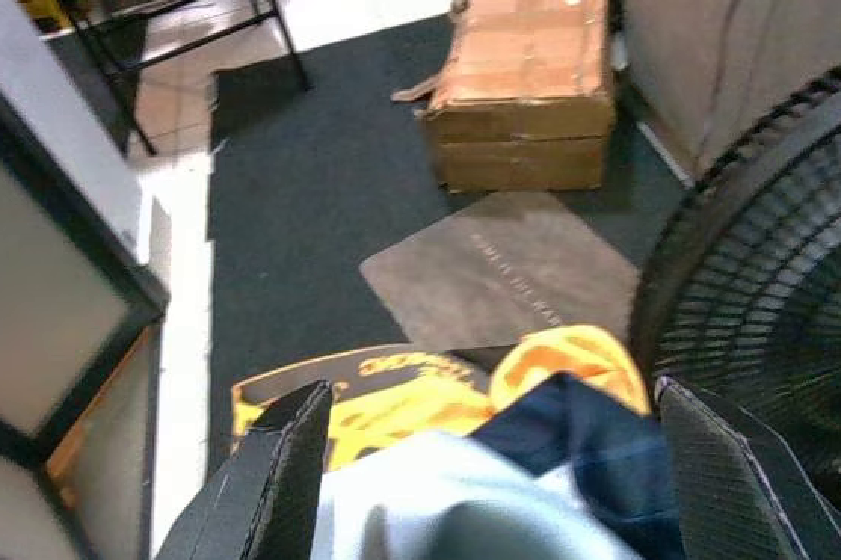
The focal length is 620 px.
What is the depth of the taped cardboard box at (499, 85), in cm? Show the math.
Physical size ≈ 26.4 cm
Edge pixels: (435, 88), (610, 81)
Size in pixels = √((610 - 435)² + (88 - 81)²) = 175 px
Depth = focal length × physical size / size in pixels = 620 × 26.4 / 175 = 93.5 cm
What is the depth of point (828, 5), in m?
0.61
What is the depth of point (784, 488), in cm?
7.7
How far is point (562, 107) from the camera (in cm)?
89.0
